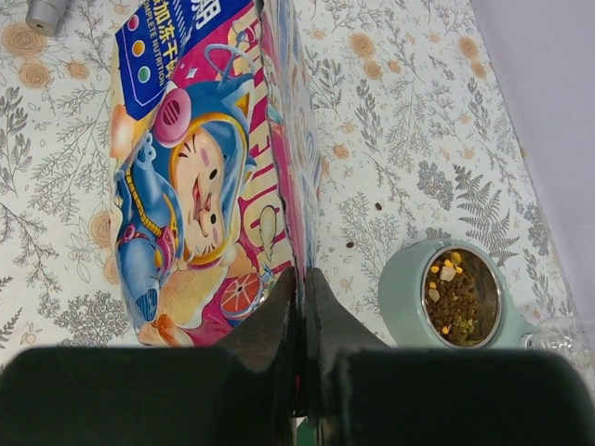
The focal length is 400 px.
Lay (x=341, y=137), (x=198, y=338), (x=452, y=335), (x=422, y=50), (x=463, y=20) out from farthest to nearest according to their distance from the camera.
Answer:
(x=463, y=20) > (x=422, y=50) > (x=341, y=137) > (x=452, y=335) > (x=198, y=338)

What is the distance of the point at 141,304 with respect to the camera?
235 millimetres

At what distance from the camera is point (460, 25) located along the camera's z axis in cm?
65.3

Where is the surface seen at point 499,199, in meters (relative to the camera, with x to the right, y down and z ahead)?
(0.296, -0.035, 0.581)

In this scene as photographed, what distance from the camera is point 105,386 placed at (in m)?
0.03

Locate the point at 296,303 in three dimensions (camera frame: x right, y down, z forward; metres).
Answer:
(0.000, 0.022, 0.112)

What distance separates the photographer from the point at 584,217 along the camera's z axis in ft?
1.87

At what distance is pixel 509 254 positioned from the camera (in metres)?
0.56

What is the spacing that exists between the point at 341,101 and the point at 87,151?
1.009 ft

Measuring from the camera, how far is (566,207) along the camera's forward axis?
23.28 inches

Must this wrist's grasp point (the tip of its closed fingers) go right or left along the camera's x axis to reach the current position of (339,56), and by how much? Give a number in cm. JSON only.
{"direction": "right", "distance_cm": 5.6}

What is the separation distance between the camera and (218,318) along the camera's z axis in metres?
0.19

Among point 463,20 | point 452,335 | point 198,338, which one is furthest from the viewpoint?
point 463,20

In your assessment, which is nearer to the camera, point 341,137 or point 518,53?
point 341,137

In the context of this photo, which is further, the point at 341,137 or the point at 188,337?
the point at 341,137

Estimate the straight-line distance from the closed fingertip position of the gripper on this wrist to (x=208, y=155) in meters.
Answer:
0.09

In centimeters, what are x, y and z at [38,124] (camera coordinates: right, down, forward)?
(-25.3, -9.7, 39.6)

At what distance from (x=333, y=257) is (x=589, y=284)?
0.41 meters

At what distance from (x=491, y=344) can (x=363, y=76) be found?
378 mm

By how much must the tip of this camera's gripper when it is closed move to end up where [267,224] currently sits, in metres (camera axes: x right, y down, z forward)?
(-0.015, -0.019, 0.022)

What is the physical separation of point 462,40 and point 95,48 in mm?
538

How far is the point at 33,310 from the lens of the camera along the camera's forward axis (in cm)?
35.5

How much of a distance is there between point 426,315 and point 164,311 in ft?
0.99

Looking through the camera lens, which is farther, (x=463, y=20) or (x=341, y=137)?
(x=463, y=20)

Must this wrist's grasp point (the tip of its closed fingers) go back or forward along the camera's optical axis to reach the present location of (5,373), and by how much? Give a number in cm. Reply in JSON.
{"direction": "back", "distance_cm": 11.5}

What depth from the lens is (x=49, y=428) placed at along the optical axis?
0.03 metres

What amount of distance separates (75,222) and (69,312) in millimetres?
84
